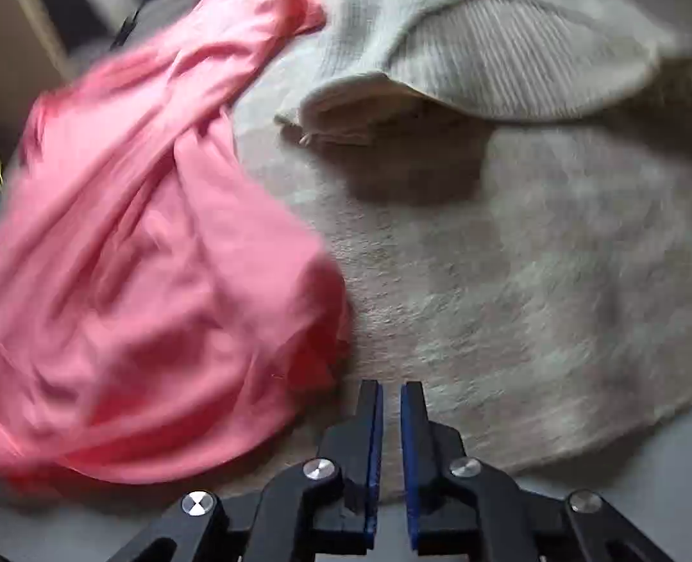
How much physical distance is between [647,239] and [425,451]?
6.75 inches

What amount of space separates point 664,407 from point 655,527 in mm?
59

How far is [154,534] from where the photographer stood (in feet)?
0.219

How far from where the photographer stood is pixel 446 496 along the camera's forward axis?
83 mm

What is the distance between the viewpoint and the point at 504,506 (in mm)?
71

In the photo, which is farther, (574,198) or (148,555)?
(574,198)

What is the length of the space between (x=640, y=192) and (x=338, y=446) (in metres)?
0.207

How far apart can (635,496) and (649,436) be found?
0.030m

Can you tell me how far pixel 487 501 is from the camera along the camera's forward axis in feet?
0.243

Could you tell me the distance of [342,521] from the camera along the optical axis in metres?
0.078

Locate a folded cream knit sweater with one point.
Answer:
(490, 54)

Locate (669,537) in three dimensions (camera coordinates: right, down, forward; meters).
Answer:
(0.147, 0.122, 0.107)

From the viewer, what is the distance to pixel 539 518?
0.227ft

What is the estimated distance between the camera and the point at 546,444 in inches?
5.77

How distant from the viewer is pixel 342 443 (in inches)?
4.05

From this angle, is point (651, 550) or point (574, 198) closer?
point (651, 550)

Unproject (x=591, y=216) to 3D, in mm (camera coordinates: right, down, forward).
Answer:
(129, -35, 179)
